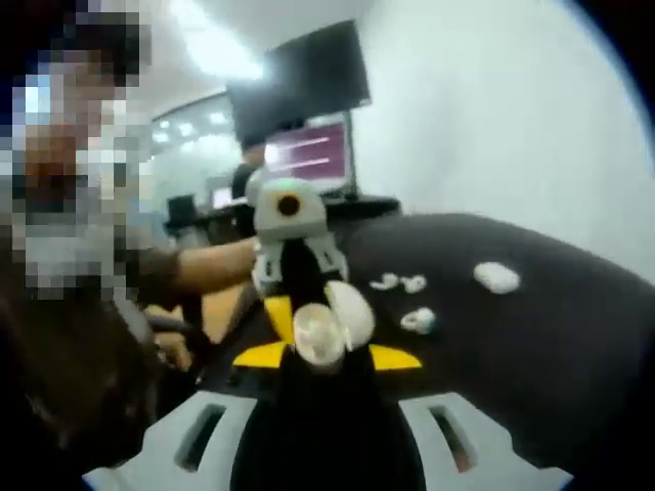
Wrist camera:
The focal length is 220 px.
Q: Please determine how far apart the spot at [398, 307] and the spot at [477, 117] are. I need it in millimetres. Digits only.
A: 761
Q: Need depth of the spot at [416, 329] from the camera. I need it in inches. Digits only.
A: 6.2
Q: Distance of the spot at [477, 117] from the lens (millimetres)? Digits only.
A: 522
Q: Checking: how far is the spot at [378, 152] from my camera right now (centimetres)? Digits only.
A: 149.5
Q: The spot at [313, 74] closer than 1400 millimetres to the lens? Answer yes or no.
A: yes
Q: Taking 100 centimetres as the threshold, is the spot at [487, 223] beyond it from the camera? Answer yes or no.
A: no
